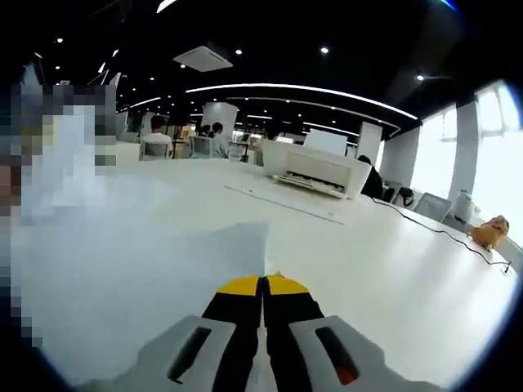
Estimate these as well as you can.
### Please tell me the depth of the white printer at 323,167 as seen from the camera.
Approx. 610 millimetres.

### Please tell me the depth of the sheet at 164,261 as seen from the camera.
Approx. 131 millimetres.

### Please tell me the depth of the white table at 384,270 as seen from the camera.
Approx. 173 millimetres.

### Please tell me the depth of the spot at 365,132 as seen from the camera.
Approx. 4335 millimetres.

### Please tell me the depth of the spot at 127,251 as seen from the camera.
Approx. 124 millimetres.

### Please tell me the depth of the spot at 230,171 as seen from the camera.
Approx. 646 millimetres.

